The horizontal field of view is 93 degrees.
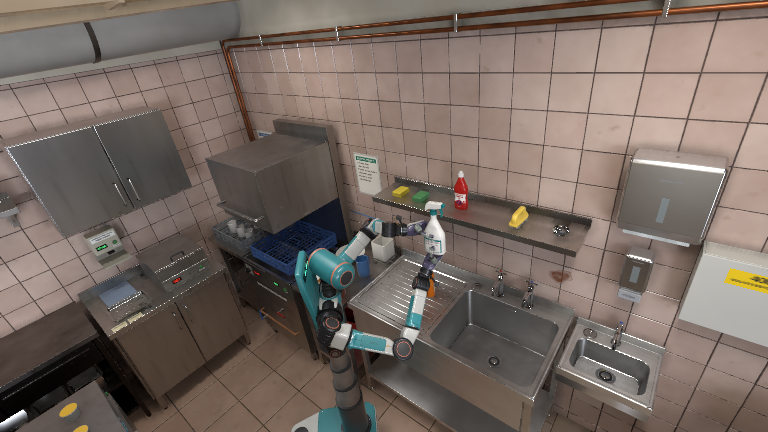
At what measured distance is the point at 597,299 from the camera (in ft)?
6.282

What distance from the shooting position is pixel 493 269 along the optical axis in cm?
227.4

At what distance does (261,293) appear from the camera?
310.8 cm

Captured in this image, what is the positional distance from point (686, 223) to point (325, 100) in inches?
83.70

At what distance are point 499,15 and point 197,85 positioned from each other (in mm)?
2479

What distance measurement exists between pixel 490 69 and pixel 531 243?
851 mm

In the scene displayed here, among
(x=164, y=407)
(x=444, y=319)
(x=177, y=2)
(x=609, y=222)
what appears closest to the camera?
(x=177, y=2)

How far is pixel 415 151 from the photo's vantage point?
224.6 cm

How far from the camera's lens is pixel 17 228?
7.731 ft

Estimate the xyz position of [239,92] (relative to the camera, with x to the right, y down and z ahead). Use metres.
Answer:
(-1.248, -1.067, 3.139)

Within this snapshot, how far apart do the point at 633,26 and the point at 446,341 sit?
5.956 ft

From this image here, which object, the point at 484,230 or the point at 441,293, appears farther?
the point at 441,293

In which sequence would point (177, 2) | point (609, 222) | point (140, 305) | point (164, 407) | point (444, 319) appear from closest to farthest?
point (177, 2)
point (609, 222)
point (444, 319)
point (140, 305)
point (164, 407)

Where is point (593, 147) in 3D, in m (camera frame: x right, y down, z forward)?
(0.922, -0.301, 1.599)

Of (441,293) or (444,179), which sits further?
(441,293)

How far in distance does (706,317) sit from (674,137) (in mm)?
768

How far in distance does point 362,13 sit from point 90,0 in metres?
1.411

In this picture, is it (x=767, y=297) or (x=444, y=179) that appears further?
(x=444, y=179)

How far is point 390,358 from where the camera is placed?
2787 mm

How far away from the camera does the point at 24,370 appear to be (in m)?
2.142

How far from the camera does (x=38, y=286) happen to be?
8.226 ft

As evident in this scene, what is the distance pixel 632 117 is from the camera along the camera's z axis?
1.459m

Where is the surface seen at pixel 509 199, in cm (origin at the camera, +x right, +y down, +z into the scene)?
(68.5, -9.0, 198.3)
